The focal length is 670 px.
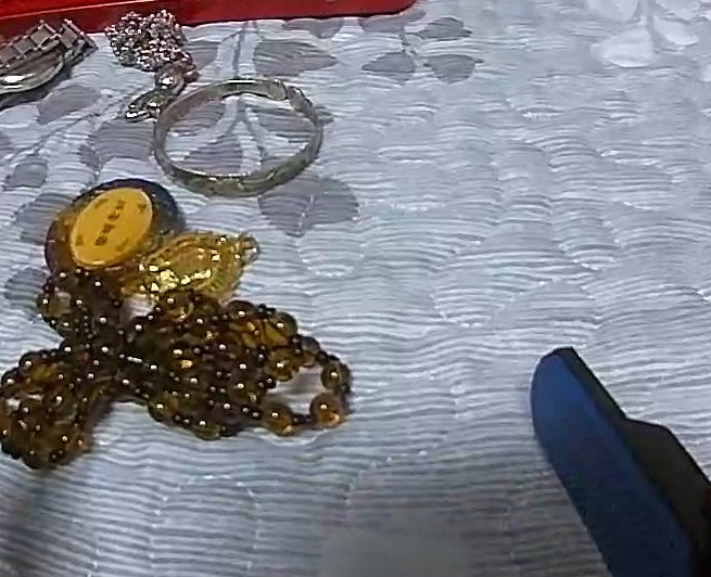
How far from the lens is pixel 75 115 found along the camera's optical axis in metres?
0.19

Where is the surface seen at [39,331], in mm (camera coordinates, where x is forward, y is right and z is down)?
(145, -73, 12)

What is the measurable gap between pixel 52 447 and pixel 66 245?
55mm

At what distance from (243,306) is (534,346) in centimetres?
6.2

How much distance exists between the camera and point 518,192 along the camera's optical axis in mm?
169

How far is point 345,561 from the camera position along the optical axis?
0.372 ft

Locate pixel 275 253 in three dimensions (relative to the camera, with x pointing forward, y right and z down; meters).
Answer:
(0.160, -0.019, -0.008)

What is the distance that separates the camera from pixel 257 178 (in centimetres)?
17.0

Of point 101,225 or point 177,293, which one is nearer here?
point 177,293

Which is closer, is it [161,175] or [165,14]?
[161,175]

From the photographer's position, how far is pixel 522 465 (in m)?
0.12

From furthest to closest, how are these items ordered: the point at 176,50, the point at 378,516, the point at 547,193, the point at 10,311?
the point at 176,50 → the point at 547,193 → the point at 10,311 → the point at 378,516

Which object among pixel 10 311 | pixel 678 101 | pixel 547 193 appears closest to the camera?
pixel 10 311

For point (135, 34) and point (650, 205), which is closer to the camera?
point (650, 205)

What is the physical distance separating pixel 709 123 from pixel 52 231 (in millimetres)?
194

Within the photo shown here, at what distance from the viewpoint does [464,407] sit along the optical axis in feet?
0.43

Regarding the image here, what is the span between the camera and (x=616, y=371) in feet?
0.44

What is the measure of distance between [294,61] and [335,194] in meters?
0.06

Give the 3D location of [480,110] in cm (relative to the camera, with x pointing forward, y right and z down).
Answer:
(19.0, 3.8, -5.1)

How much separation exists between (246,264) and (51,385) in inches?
2.13

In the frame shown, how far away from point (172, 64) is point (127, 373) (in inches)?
4.71

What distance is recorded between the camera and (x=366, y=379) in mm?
137

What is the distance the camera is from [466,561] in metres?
0.11
